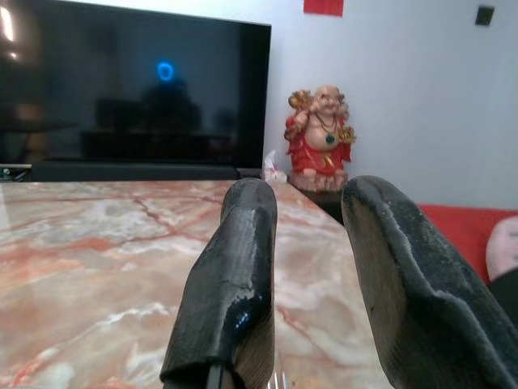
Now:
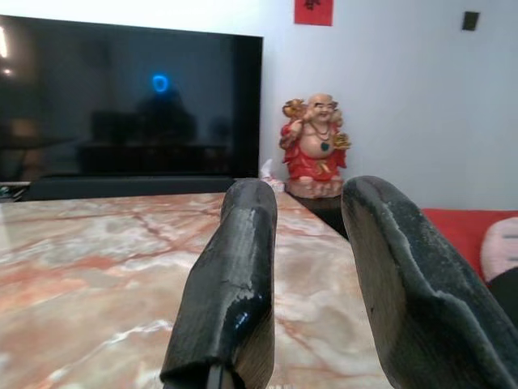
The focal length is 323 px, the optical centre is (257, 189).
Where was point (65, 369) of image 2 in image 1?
[55, 348]
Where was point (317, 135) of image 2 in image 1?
[323, 128]
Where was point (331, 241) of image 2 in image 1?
[333, 232]
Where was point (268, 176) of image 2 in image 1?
[271, 167]
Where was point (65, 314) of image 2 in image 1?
[59, 293]
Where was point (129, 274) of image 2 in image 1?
[126, 256]
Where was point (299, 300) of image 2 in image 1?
[298, 289]
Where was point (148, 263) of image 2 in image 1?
[146, 247]
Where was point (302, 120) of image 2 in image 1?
[308, 111]
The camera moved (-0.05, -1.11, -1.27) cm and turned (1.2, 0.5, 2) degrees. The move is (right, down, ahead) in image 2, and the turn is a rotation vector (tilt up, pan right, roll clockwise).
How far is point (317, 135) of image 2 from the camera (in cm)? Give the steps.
Same point in image 1: (323, 128)
Lens distortion: small
With the camera's turn undone = (323, 128) rotated by (-1.2, -0.5, -2) degrees = (318, 133)
Disparity in y = 133 − 135 = -2 px, too small to triangulate
Depth ≈ 151.8 cm
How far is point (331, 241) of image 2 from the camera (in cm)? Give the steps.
Same point in image 1: (333, 232)
Lens distortion: small
With the camera's turn undone = (333, 232) rotated by (-1.2, -0.5, -2) degrees = (332, 236)
Disparity in y = 236 − 241 = -5 px, too small to triangulate
Depth ≈ 58.2 cm
